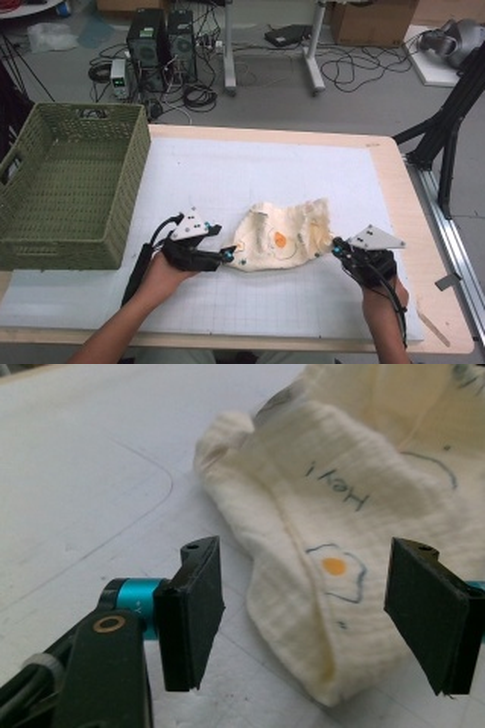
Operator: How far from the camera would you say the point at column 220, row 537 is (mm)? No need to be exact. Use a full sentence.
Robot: The image puts the point at column 220, row 537 at a depth of 180 millimetres.
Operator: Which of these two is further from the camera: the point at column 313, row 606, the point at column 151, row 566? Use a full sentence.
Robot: Measured from the camera, the farther of the point at column 313, row 606 and the point at column 151, row 566 is the point at column 151, row 566.
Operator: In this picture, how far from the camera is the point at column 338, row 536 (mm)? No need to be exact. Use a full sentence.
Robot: Looking through the camera, the point at column 338, row 536 is about 163 millimetres away.
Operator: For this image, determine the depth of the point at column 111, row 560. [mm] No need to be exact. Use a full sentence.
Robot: The distance between the lens and the point at column 111, row 560 is 171 millimetres.
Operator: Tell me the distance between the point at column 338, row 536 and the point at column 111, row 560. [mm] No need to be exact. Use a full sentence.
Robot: The point at column 338, row 536 and the point at column 111, row 560 are 115 millimetres apart.
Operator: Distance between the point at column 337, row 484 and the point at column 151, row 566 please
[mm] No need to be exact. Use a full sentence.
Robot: As the crow flies, the point at column 337, row 484 to the point at column 151, row 566 is 106 millimetres.
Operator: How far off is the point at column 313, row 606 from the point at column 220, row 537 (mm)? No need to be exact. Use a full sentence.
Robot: Going straight from the point at column 220, row 537 to the point at column 313, row 606 covers 76 millimetres.
